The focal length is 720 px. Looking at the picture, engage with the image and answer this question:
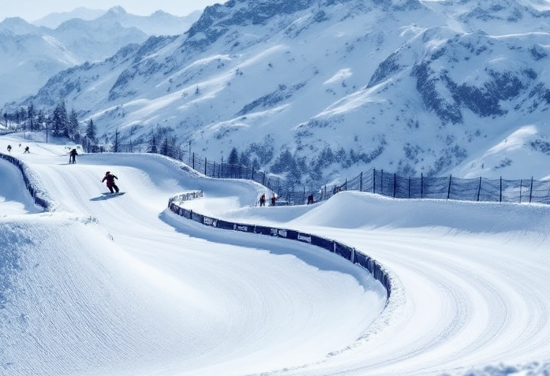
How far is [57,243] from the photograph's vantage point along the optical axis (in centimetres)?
2292

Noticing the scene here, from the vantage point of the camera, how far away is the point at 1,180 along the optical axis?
59.9m

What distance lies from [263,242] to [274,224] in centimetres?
1135

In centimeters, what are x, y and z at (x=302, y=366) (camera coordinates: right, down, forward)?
(60, 388, 1537)

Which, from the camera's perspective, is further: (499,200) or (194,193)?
(194,193)

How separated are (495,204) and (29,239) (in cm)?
2240

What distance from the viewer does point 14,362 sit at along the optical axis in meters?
18.2

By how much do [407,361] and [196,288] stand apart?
1375 centimetres

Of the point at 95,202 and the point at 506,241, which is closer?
the point at 506,241

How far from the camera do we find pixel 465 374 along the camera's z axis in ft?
28.1

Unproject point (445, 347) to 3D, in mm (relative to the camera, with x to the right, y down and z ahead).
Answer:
(4226, 3956, 17319)

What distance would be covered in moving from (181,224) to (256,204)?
53.9 ft

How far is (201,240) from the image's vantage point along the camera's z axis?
40.7 m

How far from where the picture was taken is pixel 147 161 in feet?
243

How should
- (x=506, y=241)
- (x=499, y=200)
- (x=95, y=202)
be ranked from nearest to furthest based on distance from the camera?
(x=506, y=241) < (x=499, y=200) < (x=95, y=202)

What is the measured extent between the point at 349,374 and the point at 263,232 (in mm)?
24570

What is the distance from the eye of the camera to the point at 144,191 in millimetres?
65906

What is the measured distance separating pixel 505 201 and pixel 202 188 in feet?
119

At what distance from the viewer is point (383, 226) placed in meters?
40.3

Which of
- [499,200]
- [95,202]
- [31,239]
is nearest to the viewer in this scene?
[31,239]

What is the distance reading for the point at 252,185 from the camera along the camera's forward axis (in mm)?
68332

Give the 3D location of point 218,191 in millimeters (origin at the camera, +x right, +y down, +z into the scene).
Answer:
(-5301, 421, 68929)
